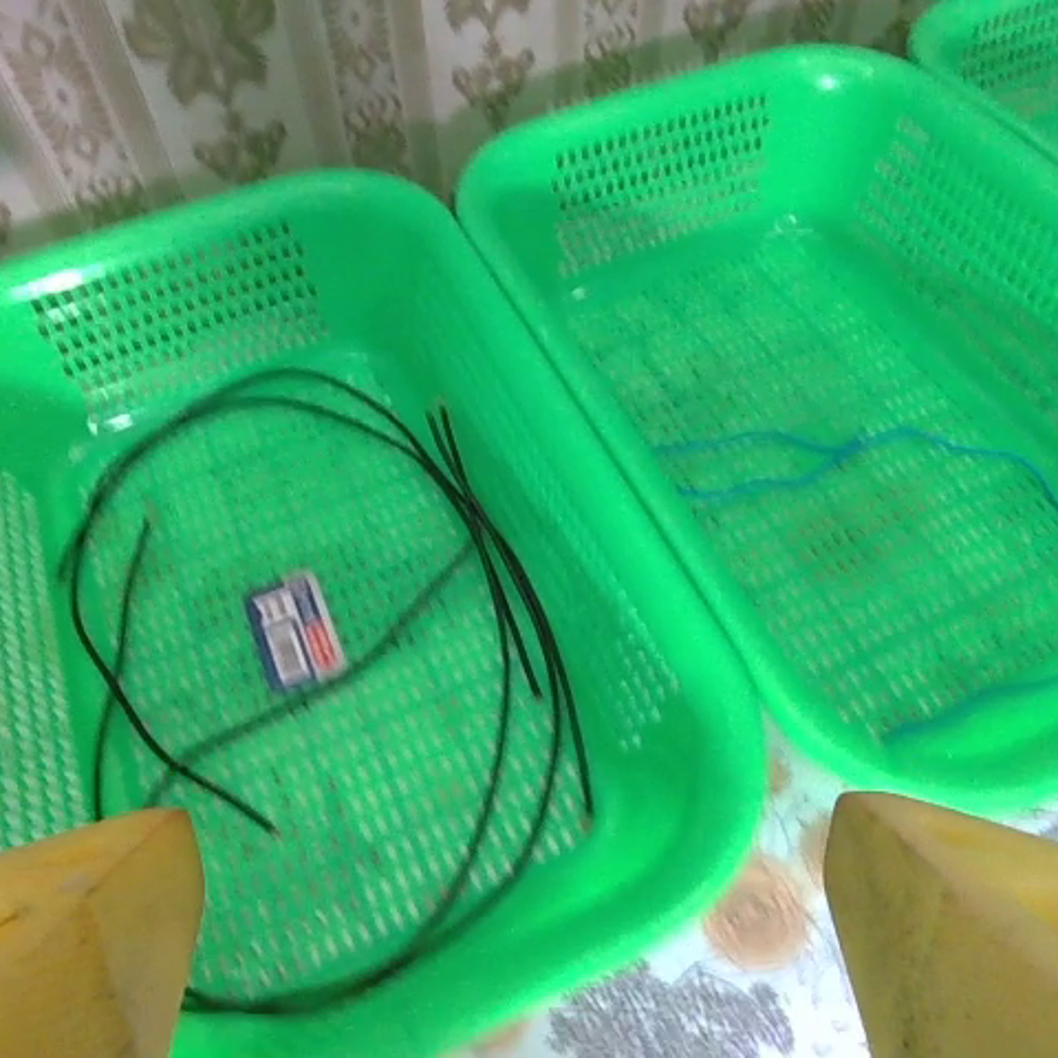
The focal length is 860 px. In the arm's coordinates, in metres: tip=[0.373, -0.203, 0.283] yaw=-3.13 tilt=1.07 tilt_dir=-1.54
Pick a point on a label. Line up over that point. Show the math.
Label: pixel (289, 616)
Where the gripper would land: (529, 1015)
Error right in the picture ~ -0.106 m
Error up in the picture ~ 0.170 m
Picture right, in the arm's axes = (cos(yaw), sin(yaw)) = (cos(-3.13), sin(-3.13)) = (-1.000, -0.012)
Picture up, in the arm's axes = (-sin(yaw), cos(yaw)) = (0.012, -1.000)
Move = error right * picture right + error up * picture up = -0.106 * (-1.000, -0.012) + 0.170 * (0.012, -1.000) = (0.108, -0.169) m
Goal = tip + move = (0.373, -0.203) + (0.108, -0.169) = (0.481, -0.372) m
Distance to move = sqrt(0.108**2 + (-0.169)**2) = 0.201 m
Lined up to begin with (within 0.02 m)? 0.201 >= 0.02, so no
